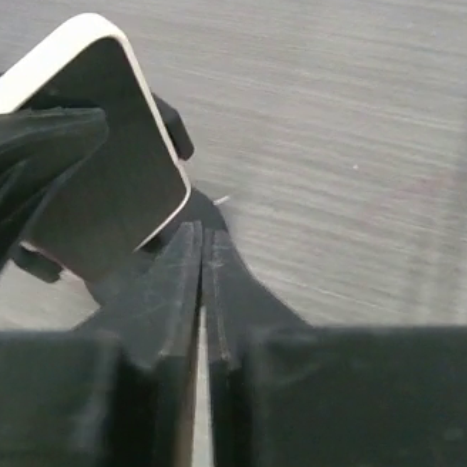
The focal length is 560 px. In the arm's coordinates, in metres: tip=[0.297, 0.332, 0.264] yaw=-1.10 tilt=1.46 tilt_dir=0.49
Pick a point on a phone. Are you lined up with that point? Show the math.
Phone: at (120, 198)
Going straight down, the gripper lands at: (271, 414)
Offset right in the picture ≈ -0.047 m
Offset up in the picture ≈ 0.055 m
Picture right, in the arm's axes = (cos(yaw), sin(yaw)) = (cos(-1.10), sin(-1.10)) = (0.454, -0.891)
Picture up, in the arm's axes = (-sin(yaw), cos(yaw)) = (0.891, 0.454)
Move = offset right × picture right + offset up × picture up = -0.047 × (0.454, -0.891) + 0.055 × (0.891, 0.454) = (0.028, 0.067) m
Target = tip + move = (0.297, 0.332) + (0.028, 0.067) = (0.325, 0.399) m
Distance to move = √(0.028² + 0.067²) = 0.073 m
Lined up (within 0.02 m)? 0.073 ≥ 0.02, so no
